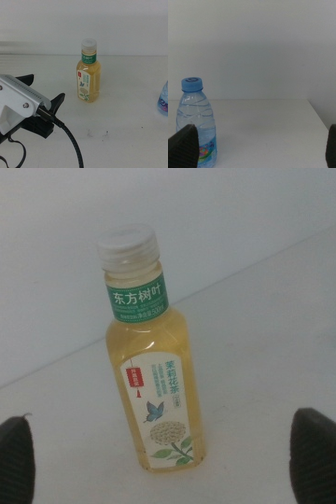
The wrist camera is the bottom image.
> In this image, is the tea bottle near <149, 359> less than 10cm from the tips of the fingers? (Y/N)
N
